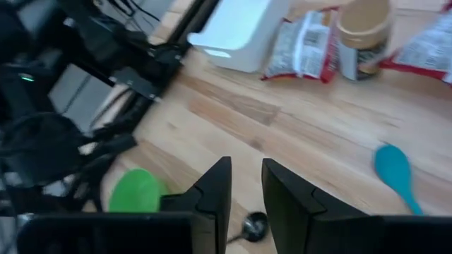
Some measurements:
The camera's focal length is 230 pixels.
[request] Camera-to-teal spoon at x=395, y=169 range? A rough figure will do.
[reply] 279 mm
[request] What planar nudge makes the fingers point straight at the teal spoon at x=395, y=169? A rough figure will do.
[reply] 197 mm to the right; 89 mm down
